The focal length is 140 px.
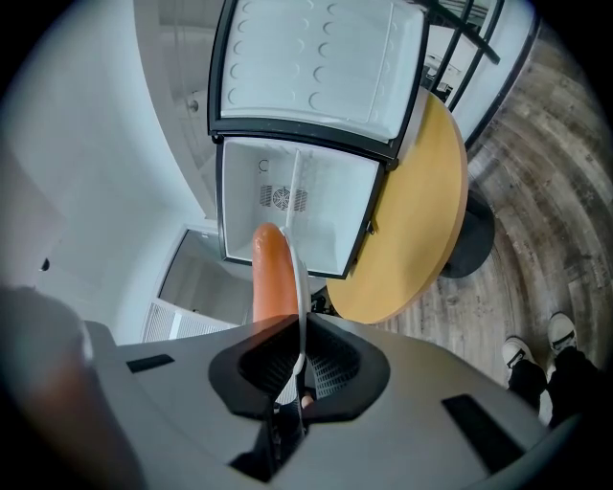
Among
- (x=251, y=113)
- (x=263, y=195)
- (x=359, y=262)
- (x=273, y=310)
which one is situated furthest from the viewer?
(x=263, y=195)

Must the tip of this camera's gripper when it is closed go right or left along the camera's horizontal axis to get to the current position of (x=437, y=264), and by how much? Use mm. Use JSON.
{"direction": "right", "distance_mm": 220}

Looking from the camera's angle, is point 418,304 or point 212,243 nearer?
point 418,304

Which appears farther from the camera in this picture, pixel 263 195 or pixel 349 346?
pixel 263 195

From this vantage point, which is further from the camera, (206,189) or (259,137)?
(206,189)

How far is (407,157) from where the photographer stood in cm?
27.3

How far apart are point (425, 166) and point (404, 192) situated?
3.05 inches

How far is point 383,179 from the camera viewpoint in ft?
1.223

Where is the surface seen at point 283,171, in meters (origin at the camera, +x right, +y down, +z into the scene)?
(-0.089, -0.281, 0.526)

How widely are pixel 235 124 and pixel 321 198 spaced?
40.5cm

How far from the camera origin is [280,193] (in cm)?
56.1

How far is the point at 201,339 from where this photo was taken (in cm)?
5.8

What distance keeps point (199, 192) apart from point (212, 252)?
2.832 ft

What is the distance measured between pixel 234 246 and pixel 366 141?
504 millimetres

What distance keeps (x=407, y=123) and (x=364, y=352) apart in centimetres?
40.4

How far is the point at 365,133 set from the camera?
25.5 centimetres

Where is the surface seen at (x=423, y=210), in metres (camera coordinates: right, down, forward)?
(0.224, -0.064, 0.227)

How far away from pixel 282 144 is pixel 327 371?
0.422m

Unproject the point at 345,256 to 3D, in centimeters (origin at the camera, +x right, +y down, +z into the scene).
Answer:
(13.3, 4.5, 47.7)

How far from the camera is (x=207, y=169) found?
2.198 m

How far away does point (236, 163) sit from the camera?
37.3cm

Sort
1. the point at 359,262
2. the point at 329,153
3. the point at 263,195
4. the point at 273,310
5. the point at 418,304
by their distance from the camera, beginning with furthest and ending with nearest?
the point at 418,304, the point at 263,195, the point at 359,262, the point at 329,153, the point at 273,310

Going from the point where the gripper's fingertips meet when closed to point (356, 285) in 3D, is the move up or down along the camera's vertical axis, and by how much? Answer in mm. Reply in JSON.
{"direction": "down", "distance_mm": 89}

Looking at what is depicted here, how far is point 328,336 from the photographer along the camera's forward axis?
0.081 metres

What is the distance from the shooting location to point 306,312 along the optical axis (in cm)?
10.3

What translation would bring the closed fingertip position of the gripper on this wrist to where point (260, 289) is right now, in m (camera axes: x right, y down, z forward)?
(-0.033, -0.013, 0.014)

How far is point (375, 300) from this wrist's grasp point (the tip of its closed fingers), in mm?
316
